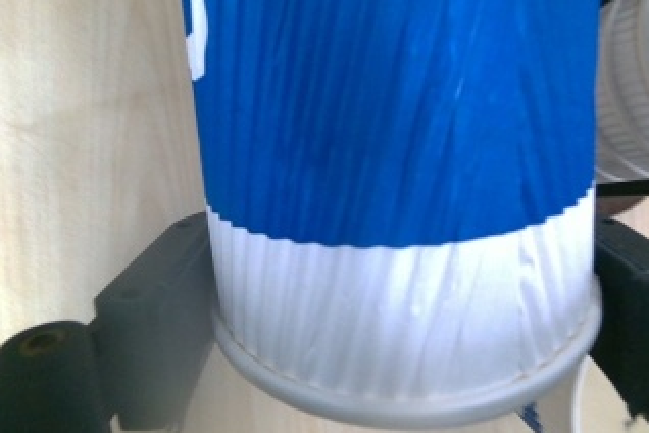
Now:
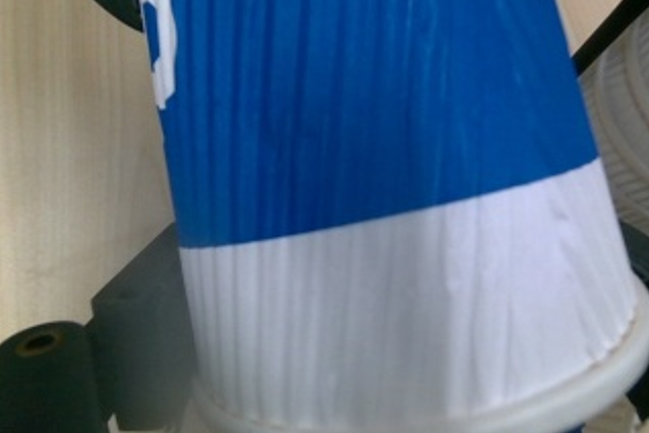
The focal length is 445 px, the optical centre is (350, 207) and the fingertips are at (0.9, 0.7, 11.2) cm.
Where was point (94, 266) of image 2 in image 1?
[80, 128]
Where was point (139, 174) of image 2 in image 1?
[129, 32]
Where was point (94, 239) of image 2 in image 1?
[80, 100]
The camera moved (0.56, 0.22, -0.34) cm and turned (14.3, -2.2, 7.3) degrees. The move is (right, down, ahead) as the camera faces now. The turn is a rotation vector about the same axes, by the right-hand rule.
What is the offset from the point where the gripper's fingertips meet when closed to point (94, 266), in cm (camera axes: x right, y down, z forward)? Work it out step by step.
Match in image 1: (80, 128)
Lens distortion: small
Corrected for the turn = (80, 128) rotated by (-14.3, 2.2, -7.3) degrees = (103, 273)
Disparity in x = 103 − 94 = 9 px, too small to triangulate
Estimated depth ≈ 19.5 cm
Right of the camera = (x − centre x) × depth / focal length = (94 − 350) × 19.5 / 445 = -11.2 cm
Down from the camera = (y − centre y) × depth / focal length = (266 − 207) × 19.5 / 445 = 2.6 cm
Offset = (right, down, depth) − fingertips = (-11.2, 2.6, 19.5) − (0.9, 0.7, 11.2) = (-12.1, 1.9, 8.3) cm
Between the fingers? no
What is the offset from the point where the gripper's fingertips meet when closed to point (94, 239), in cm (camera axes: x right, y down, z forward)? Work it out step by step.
Match in image 1: (80, 100)
Lens distortion: small, but the point shifts too little to triangulate reliably
Estimated depth ≈ 19.8 cm
Right of the camera = (x − centre x) × depth / focal length = (94 − 350) × 19.8 / 445 = -11.4 cm
Down from the camera = (y − centre y) × depth / focal length = (239 − 207) × 19.8 / 445 = 1.4 cm
Offset = (right, down, depth) − fingertips = (-11.4, 1.4, 19.8) − (0.9, 0.7, 11.2) = (-12.3, 0.7, 8.6) cm
Between the fingers? no
